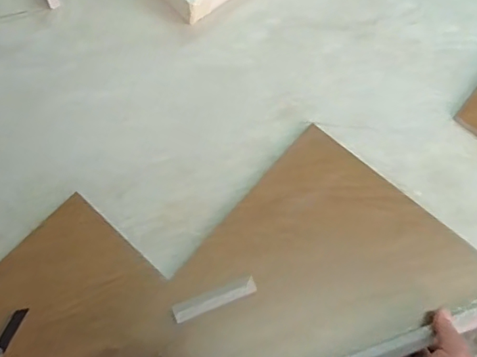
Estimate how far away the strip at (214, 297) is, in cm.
58.5
